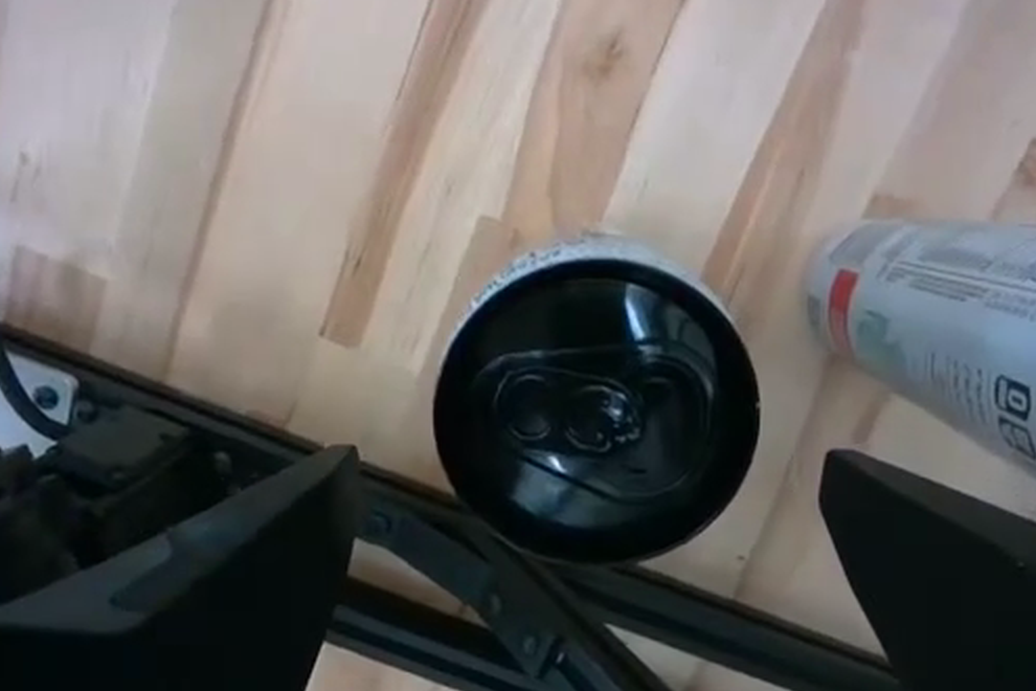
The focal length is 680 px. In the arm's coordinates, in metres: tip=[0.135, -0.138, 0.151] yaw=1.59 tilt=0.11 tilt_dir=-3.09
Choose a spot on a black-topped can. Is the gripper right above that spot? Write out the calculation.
Black-topped can: at (597, 403)
Where the gripper would land: (590, 461)
Offset right in the picture ≈ 0.001 m
Offset up in the picture ≈ 0.010 m
Picture right, in the arm's axes = (cos(yaw), sin(yaw)) = (cos(1.59), sin(1.59)) = (-0.019, 1.000)
Picture up, in the arm's axes = (-sin(yaw), cos(yaw)) = (-1.000, -0.019)
Move = offset right × picture right + offset up × picture up = 0.001 × (-0.019, 1.000) + 0.010 × (-1.000, -0.019) = (-0.010, 0.001) m
Target = tip + move = (0.135, -0.138) + (-0.010, 0.001) = (0.125, -0.137) m
Length of the move = √((-0.010)² + 0.001²) = 0.010 m
Lined up (within 0.02 m)? 0.010 < 0.02, so yes
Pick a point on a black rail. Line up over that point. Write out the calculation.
Black rail: at (547, 602)
Where the gripper would land: (590, 461)
Offset right in the picture ≈ -0.006 m
Offset up in the picture ≈ -0.096 m
Picture right, in the arm's axes = (cos(yaw), sin(yaw)) = (cos(1.59), sin(1.59)) = (-0.019, 1.000)
Picture up, in the arm's axes = (-sin(yaw), cos(yaw)) = (-1.000, -0.019)
Move = offset right × picture right + offset up × picture up = -0.006 × (-0.019, 1.000) + (-0.096) × (-1.000, -0.019) = (0.096, -0.004) m
Target = tip + move = (0.135, -0.138) + (0.096, -0.004) = (0.231, -0.142) m
Length of the move = √(0.096² + (-0.004)²) = 0.096 m
Lined up already (within 0.02 m)? 0.096 ≥ 0.02, so no
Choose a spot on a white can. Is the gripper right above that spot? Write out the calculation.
White can: at (1028, 363)
Where the gripper would land: (590, 461)
Offset right in the picture ≈ 0.088 m
Offset up in the picture ≈ 0.011 m
Picture right, in the arm's axes = (cos(yaw), sin(yaw)) = (cos(1.59), sin(1.59)) = (-0.019, 1.000)
Picture up, in the arm's axes = (-sin(yaw), cos(yaw)) = (-1.000, -0.019)
Move = offset right × picture right + offset up × picture up = 0.088 × (-0.019, 1.000) + 0.011 × (-1.000, -0.019) = (-0.013, 0.088) m
Target = tip + move = (0.135, -0.138) + (-0.013, 0.088) = (0.122, -0.050) m
Length of the move = √((-0.013)² + 0.088²) = 0.089 m
Lined up (within 0.02 m)? 0.089 ≥ 0.02, so no
